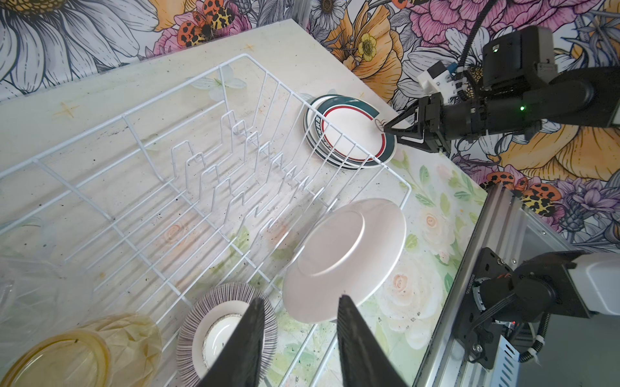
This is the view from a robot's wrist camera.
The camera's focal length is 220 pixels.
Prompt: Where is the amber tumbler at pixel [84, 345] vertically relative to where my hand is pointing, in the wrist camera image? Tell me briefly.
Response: About 3.3 in down.

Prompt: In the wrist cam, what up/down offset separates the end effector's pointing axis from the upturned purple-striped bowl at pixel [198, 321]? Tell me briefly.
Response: Approximately 5.1 in down.

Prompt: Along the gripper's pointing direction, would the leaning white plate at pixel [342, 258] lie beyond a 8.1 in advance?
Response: no

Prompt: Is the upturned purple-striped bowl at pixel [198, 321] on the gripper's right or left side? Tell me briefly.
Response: Easy: left.

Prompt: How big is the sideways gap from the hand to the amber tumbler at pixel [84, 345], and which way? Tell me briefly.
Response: I'd say 6.3 in left.

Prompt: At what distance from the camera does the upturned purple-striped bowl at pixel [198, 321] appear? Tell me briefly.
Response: Depth: 8.8 in.

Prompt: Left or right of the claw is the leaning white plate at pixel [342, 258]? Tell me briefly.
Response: Easy: right.

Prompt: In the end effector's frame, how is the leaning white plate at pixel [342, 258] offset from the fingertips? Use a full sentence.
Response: Move the gripper 1.8 in right, 3.2 in down and 4.5 in forward.

